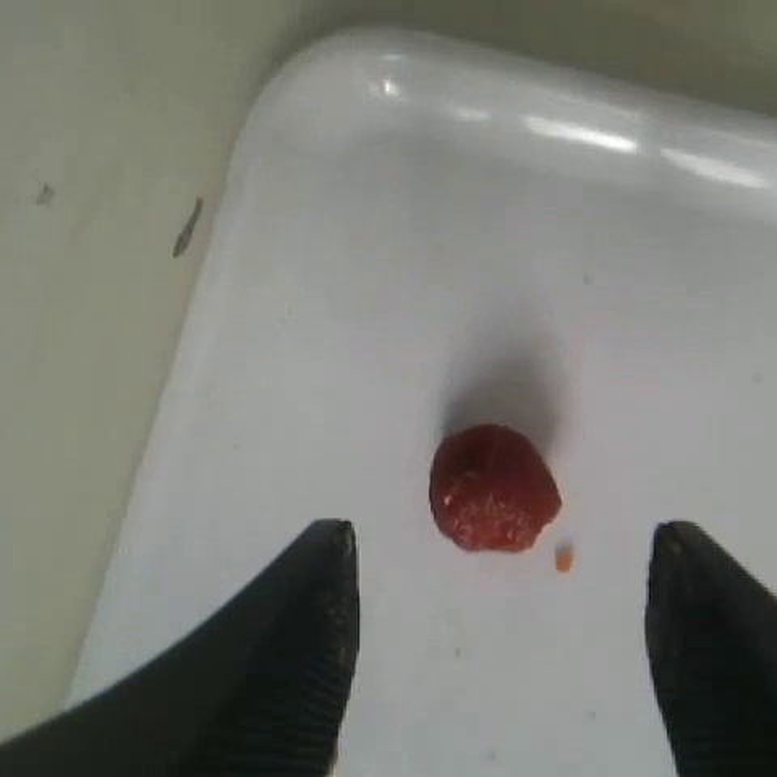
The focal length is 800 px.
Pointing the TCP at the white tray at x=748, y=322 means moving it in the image up.
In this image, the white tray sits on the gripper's right.
